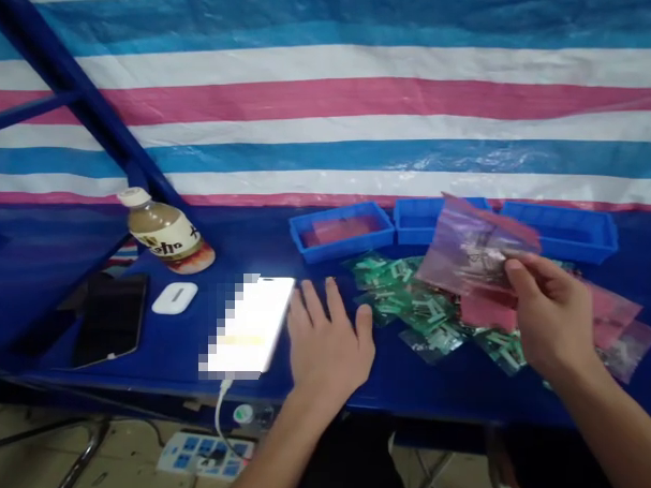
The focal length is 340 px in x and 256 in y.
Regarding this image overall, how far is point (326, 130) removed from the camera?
54.5cm

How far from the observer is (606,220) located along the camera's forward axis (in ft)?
1.450

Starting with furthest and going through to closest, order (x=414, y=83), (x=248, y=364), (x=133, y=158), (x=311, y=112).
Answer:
(x=133, y=158), (x=311, y=112), (x=414, y=83), (x=248, y=364)

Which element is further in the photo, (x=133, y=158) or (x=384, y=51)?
(x=133, y=158)

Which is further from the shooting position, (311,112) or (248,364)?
(311,112)

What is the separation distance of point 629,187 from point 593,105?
20.6 centimetres

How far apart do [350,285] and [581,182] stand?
0.449 meters

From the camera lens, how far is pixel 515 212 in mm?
496

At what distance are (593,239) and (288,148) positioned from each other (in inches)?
20.74

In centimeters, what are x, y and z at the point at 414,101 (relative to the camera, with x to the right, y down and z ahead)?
(13.5, -28.6, 47.6)

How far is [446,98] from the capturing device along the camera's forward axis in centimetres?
45.6

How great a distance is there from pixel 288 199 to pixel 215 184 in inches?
5.39

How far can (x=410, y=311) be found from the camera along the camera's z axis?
427 mm

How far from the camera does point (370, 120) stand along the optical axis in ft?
1.711

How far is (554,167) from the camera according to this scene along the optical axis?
0.516 meters

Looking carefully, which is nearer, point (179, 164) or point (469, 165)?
point (469, 165)

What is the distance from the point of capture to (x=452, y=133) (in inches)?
20.62

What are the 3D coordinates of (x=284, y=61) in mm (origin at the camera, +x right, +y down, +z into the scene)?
(-57, -335, 447)

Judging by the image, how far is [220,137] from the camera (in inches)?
22.37

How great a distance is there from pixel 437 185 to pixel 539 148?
7.13 inches

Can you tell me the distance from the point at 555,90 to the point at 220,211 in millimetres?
631

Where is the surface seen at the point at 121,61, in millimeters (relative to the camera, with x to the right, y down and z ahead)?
(-273, -325, 456)

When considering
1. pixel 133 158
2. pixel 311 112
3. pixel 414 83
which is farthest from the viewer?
pixel 133 158
